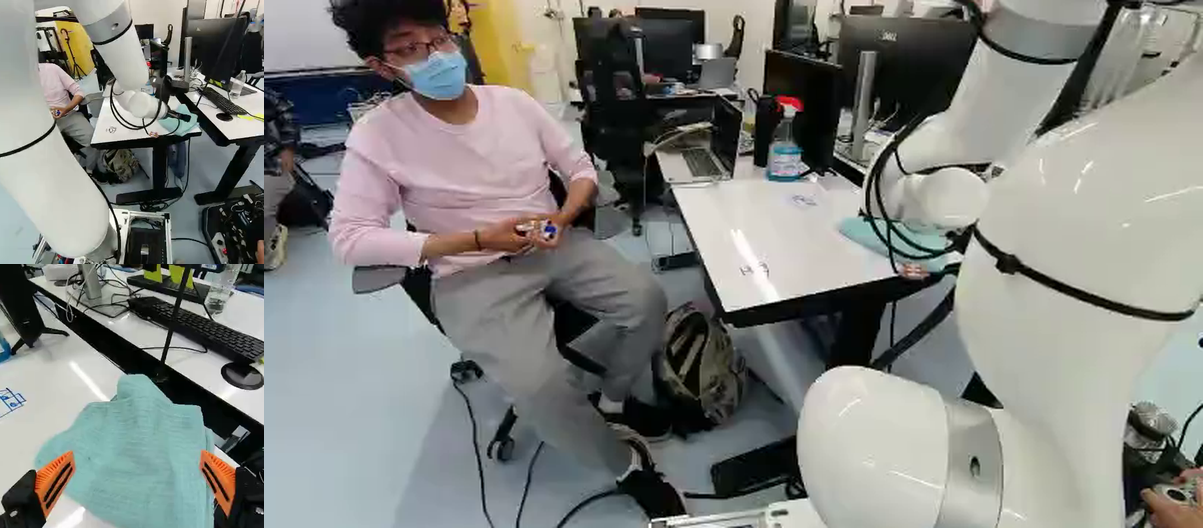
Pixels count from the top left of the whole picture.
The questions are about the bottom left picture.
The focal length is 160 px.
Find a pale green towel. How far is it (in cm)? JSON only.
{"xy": [131, 460], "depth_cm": 21.4}
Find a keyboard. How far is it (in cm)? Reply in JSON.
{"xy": [205, 328], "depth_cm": 41.4}
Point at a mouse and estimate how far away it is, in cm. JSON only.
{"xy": [243, 376], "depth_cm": 34.5}
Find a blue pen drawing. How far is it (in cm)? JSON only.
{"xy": [2, 403], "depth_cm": 30.8}
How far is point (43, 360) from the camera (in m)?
0.389
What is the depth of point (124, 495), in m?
0.197
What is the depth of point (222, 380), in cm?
34.3
